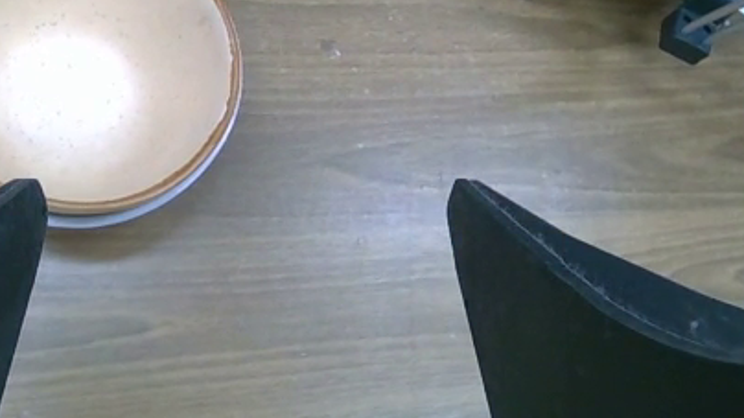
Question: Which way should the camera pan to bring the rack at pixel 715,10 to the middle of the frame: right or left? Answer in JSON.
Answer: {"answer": "right"}

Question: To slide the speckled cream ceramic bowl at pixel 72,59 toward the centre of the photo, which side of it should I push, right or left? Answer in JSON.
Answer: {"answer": "left"}

